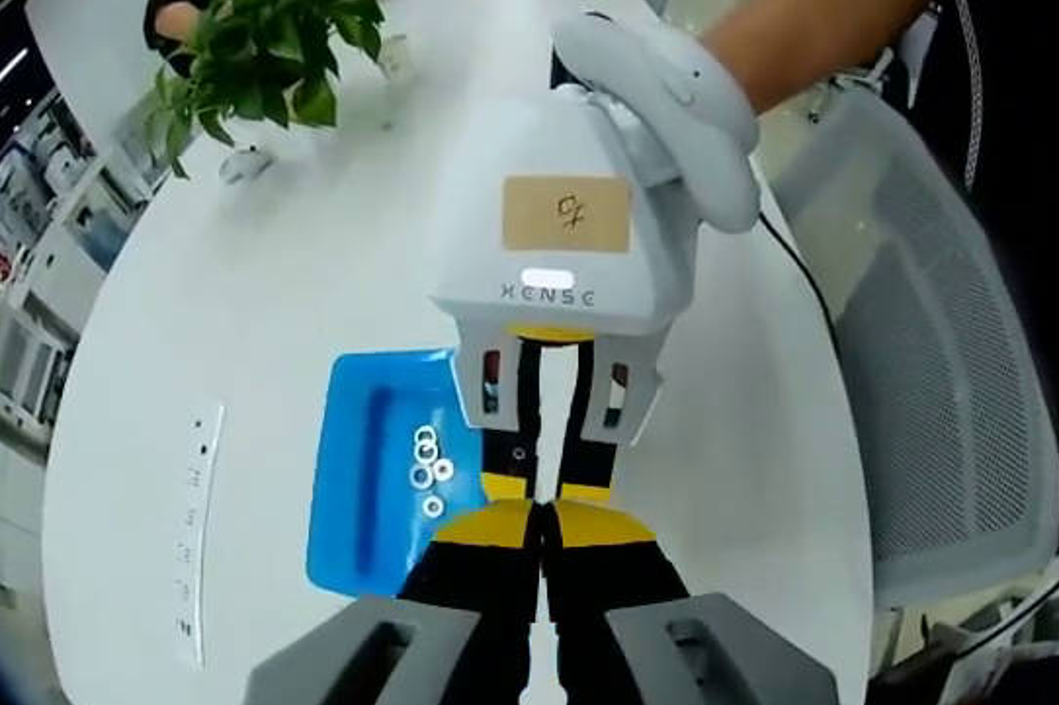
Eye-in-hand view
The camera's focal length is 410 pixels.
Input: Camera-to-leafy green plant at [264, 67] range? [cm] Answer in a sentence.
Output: By my estimate, the leafy green plant at [264, 67] is 36 cm from the camera.
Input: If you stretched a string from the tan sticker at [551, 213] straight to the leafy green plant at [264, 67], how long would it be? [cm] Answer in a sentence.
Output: In the real scene, the tan sticker at [551, 213] and the leafy green plant at [264, 67] are separated by 52 cm, point to point.
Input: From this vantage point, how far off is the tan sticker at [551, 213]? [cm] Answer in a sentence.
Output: The camera sees the tan sticker at [551, 213] at a depth of 8 cm.
